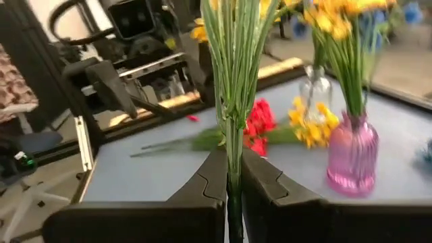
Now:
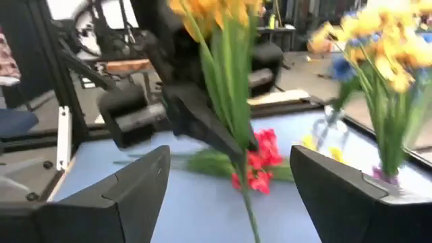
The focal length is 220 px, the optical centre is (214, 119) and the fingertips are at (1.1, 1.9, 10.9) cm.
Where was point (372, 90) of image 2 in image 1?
[325, 42]
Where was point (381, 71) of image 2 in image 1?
[322, 24]
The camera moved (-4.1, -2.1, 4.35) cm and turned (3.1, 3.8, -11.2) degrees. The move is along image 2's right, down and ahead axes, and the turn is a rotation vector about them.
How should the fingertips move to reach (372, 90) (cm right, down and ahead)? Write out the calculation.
Same point in image 1: (325, 42)
Lens distortion: small
Corrected for the turn = (325, 42) rotated by (-3.1, -3.8, 11.2) degrees = (317, 78)
Parallax in x = 317 − 372 = -55 px
Pixels from centre = 317 − 214 = 103 px
Depth = (focal length × move right − pixels from centre × move ahead) ÷ parallax = (220 × (-4.1) − 103 × 4.35) ÷ (-55) = (-902 − 448.05) ÷ (-55) = -1350.05 ÷ (-55) = 24.5 cm
Right of the camera ≈ 17.9 cm
Down from the camera ≈ -3.3 cm
From the fingertips = (right, down, depth) − fingertips = (17.9, -3.3, 24.5) − (1.1, 1.9, 10.9) = (16.8, -5.2, 13.6) cm
Between the fingers? no
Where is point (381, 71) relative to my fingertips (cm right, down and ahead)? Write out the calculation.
Same point in image 1: (322, 24)
Lens distortion: small
Corrected for the turn = (322, 24) rotated by (-3.1, -3.8, 11.2) degrees = (317, 61)
Parallax in x = 317 − 381 = -64 px
Pixels from centre = 317 − 214 = 103 px
Depth = (focal length × move right − pixels from centre × move ahead) ÷ parallax = (220 × (-4.1) − 103 × 4.35) ÷ (-64) = (-902 − 448.05) ÷ (-64) = -1350.05 ÷ (-64) = 21.1 cm
Right of the camera ≈ 16.2 cm
Down from the camera ≈ -4.7 cm
From the fingertips = (right, down, depth) − fingertips = (16.2, -4.7, 21.1) − (1.1, 1.9, 10.9) = (15.1, -6.6, 10.2) cm
Between the fingers? no
